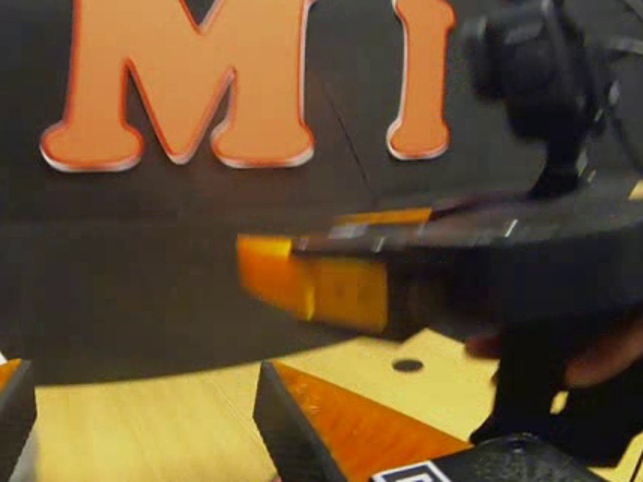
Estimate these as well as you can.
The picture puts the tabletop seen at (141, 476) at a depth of 0.521 meters.
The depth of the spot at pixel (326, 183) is 0.758 meters.
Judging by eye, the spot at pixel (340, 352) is 0.914 meters from the camera.
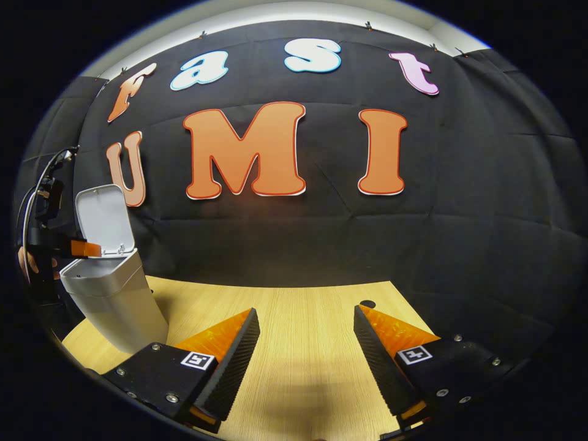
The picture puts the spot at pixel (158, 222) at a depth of 0.566 meters.
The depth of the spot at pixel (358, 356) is 0.322 meters.
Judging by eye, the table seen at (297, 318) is 0.486 meters from the camera.
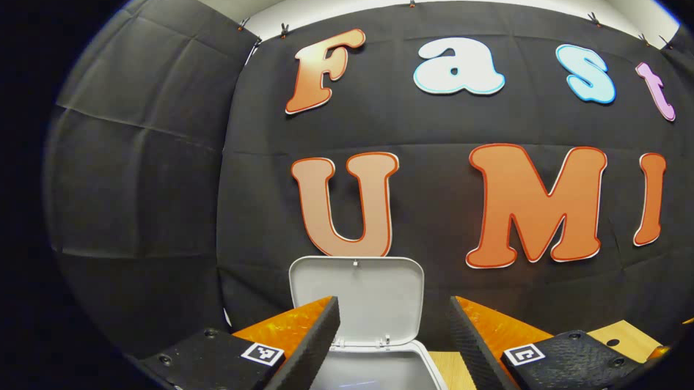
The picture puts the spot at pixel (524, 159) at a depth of 0.423 meters.
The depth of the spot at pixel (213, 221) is 0.771 meters.
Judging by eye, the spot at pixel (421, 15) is 0.552 meters from the camera.
